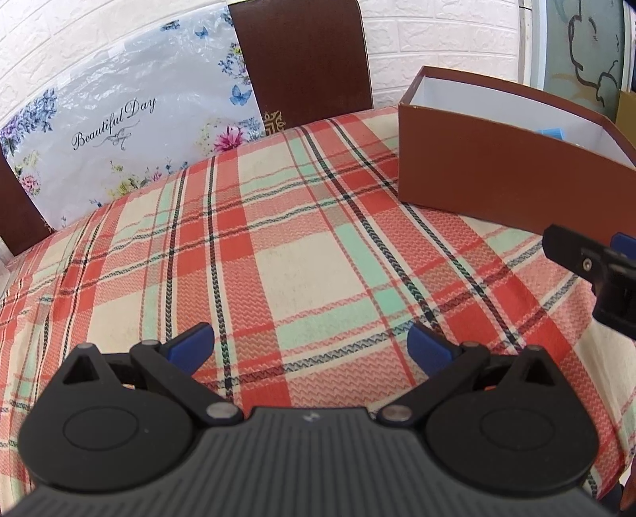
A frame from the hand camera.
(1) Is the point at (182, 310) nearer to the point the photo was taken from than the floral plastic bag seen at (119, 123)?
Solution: Yes
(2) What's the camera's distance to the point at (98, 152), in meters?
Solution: About 0.379 meters
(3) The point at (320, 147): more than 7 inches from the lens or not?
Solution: Yes
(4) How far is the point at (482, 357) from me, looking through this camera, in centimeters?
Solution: About 8.0 centimeters
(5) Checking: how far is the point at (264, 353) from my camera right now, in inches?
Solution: About 8.0 inches
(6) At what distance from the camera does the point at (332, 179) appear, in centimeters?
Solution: About 33.8 centimeters
